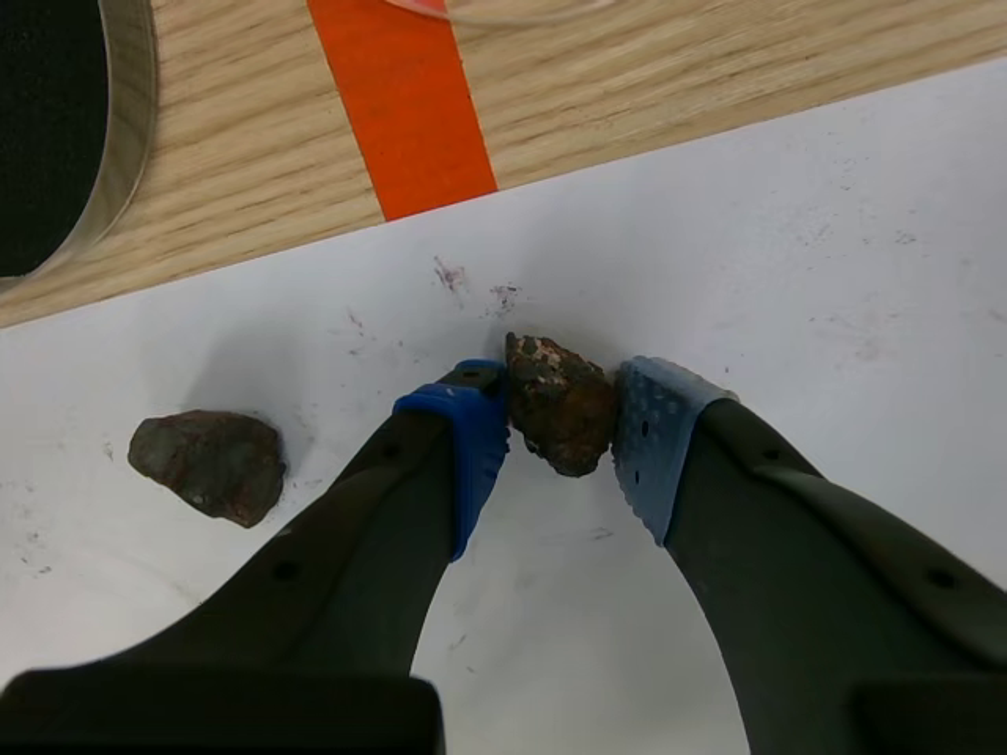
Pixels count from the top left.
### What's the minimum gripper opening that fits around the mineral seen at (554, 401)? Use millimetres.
20 millimetres

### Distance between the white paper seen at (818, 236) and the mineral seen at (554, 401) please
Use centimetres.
5.2 centimetres

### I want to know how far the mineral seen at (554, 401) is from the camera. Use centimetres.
10.7 centimetres

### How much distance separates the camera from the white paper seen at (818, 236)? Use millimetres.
103 millimetres

